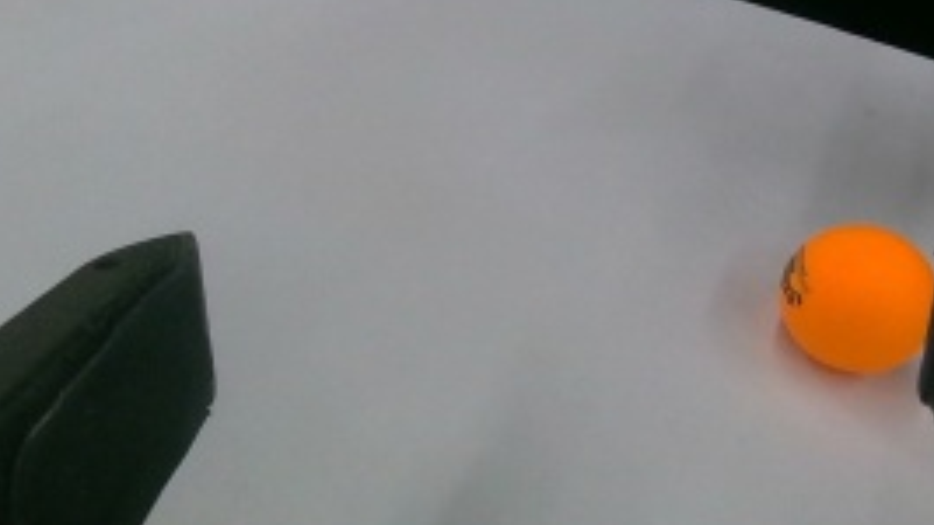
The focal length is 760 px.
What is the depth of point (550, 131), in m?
0.30
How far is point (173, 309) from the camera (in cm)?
7.9
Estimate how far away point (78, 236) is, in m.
0.22
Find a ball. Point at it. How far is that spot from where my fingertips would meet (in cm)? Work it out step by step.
Where the fingertips would meet: at (551, 264), depth ~ 11.4 cm
Ball: at (858, 274), depth ~ 19.4 cm
Forward = object depth - fingertip depth = 19.4 - 11.4 = 8.0 cm
Right of the fingertips ~ 8.6 cm
Down from the fingertips ~ 0.8 cm
Distance = sqrt(forward**2 + right**2 + down**2) = sqrt(8.0**2 + 8.6**2 + 0.8**2) = 11.8 cm
